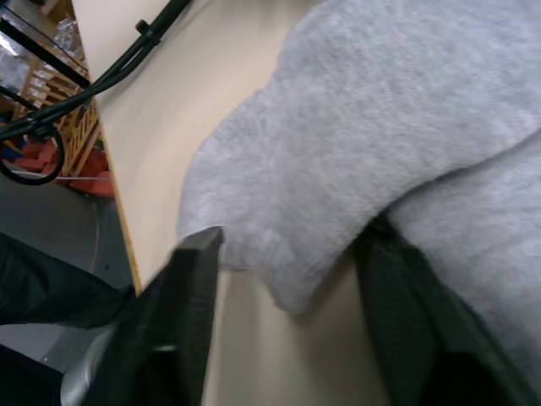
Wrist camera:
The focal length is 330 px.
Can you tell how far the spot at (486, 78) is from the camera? Approx. 70 mm.
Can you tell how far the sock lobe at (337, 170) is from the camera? Approx. 77 mm.
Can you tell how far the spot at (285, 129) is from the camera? Approx. 98 mm.
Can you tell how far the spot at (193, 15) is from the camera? Approx. 222 mm.
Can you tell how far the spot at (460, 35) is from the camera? Approx. 74 mm.
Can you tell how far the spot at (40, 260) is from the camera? Approx. 813 mm.
